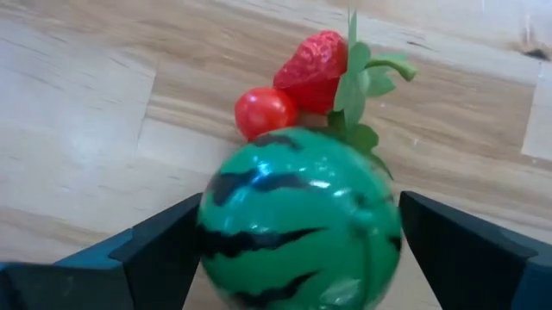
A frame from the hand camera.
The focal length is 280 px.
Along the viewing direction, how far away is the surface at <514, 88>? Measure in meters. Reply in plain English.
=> The distance between the lens and the surface at <514, 88> is 0.128 m.
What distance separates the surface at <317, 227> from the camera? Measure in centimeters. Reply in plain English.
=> From the lens, the surface at <317, 227> is about 7.1 cm away.
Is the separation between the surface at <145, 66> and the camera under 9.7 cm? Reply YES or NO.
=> NO
